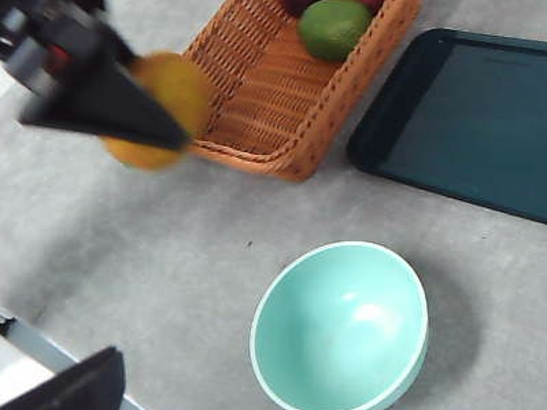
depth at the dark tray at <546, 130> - 45 centimetres.
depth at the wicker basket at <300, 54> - 62 centimetres.
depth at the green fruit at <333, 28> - 55 centimetres.
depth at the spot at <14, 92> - 84 centimetres.
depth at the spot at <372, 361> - 42 centimetres.
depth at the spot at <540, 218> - 42 centimetres.
